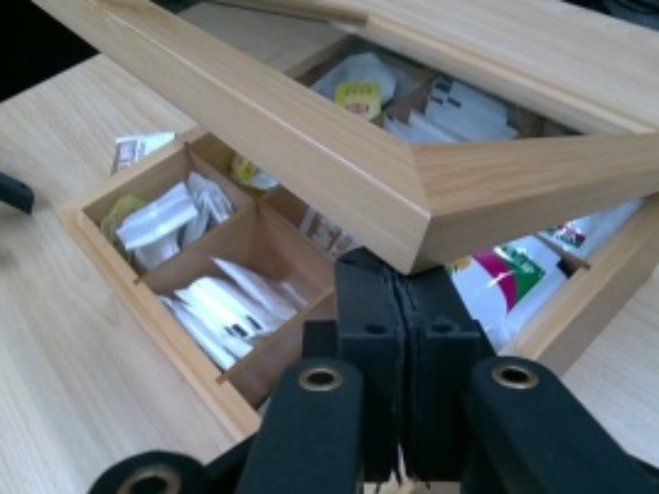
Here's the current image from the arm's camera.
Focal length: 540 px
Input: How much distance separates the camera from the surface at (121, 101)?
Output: 47.8 centimetres
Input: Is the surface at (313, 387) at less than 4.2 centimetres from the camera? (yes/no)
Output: No
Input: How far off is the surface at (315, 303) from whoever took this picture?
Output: 22.7 centimetres
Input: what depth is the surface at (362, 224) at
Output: 9.7 centimetres
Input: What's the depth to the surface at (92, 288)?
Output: 34.5 centimetres
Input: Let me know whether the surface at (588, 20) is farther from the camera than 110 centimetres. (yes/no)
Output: No
